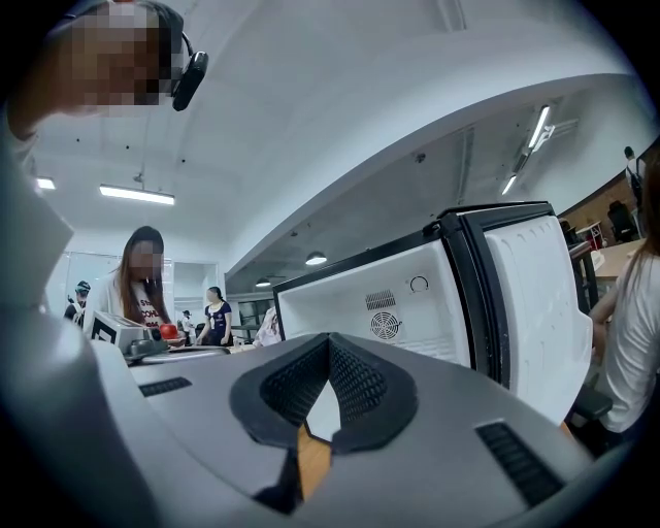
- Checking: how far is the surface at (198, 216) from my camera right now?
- 9.1ft
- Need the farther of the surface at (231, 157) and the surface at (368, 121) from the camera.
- The surface at (231, 157)
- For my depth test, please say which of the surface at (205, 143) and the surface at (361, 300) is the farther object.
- The surface at (205, 143)
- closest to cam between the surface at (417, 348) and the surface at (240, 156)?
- The surface at (417, 348)
